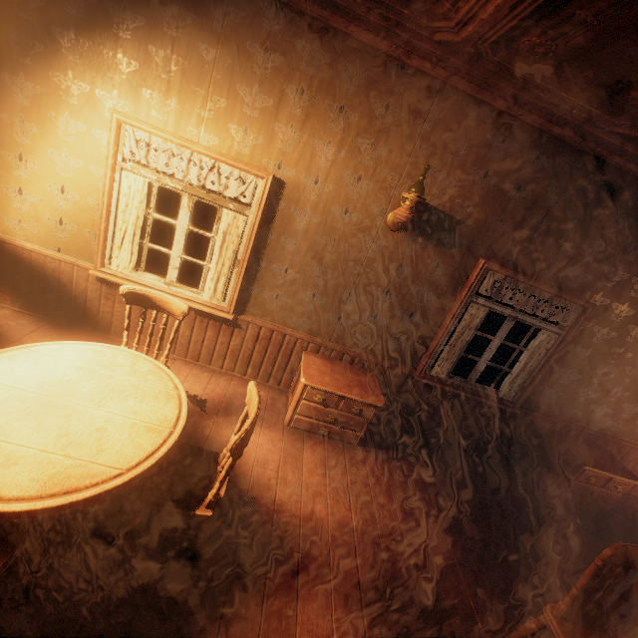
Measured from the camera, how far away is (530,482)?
4.43m

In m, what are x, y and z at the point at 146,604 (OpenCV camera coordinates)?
(-1.04, 1.71, 1.91)

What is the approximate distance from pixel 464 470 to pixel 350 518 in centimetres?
202

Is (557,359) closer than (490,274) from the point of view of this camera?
No

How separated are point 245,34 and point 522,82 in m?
2.48

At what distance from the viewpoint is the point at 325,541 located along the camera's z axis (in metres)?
2.65

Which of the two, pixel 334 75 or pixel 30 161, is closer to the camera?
pixel 334 75

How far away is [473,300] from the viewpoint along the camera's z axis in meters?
3.81

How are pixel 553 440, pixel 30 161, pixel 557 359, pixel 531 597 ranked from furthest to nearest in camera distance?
pixel 553 440, pixel 557 359, pixel 30 161, pixel 531 597

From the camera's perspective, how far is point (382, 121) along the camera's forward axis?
10.1 feet

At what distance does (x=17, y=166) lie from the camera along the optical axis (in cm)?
318

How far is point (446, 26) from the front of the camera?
2496mm

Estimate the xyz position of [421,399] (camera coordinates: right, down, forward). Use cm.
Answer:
(139, 109, 433)

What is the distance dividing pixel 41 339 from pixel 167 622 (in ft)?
10.2

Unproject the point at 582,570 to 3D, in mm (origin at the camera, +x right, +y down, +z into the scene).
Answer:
(2786, 2660, 3371)

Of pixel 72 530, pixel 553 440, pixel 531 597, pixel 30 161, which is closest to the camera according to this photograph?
pixel 72 530

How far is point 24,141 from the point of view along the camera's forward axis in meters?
3.09

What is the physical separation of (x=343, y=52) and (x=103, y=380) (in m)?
3.37

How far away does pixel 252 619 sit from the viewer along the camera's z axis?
6.66ft

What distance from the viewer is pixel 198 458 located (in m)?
2.32

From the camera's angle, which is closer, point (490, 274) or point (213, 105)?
point (213, 105)

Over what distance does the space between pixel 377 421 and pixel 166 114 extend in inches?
168

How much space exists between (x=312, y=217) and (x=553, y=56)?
2.25 meters
